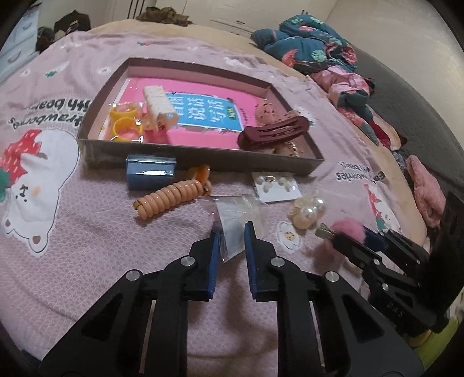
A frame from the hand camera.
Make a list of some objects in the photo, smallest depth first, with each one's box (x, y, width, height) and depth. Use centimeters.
- peach spiral hair tie: [133, 165, 80, 55], 12.7 cm
- blue box: [126, 155, 50, 37], 13.5 cm
- yellow hair tie: [111, 117, 32, 25], 16.8 cm
- yellow hair tie: [109, 104, 30, 18], 17.2 cm
- white earring card: [252, 172, 50, 31], 20.6 cm
- maroon hair clip: [238, 116, 71, 35], 21.5 cm

